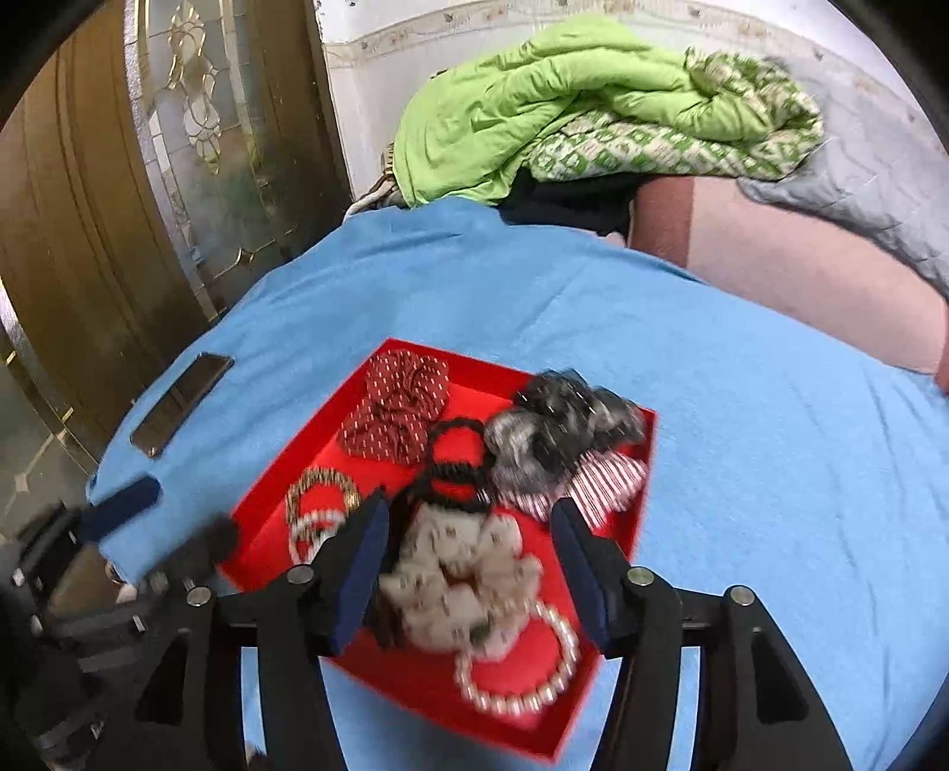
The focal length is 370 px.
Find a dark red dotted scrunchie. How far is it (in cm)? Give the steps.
Location: (397, 411)
Edge pixels: (374, 459), (420, 355)
Size in pixels = sqrt((420 - 374)**2 + (459 - 355)**2) = 114 px
Real size ~ 8.8 cm
Distance = focal length * real size / size in pixels = 370 * 8.8 / 114 = 28.6 cm
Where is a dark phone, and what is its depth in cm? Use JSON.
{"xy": [180, 404], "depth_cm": 32.7}
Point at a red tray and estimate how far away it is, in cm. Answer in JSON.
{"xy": [414, 681], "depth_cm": 15.6}
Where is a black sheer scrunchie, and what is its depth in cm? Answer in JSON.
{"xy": [557, 427], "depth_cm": 19.1}
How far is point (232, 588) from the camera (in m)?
0.195
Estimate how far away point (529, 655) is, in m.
0.164
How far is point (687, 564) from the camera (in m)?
0.192
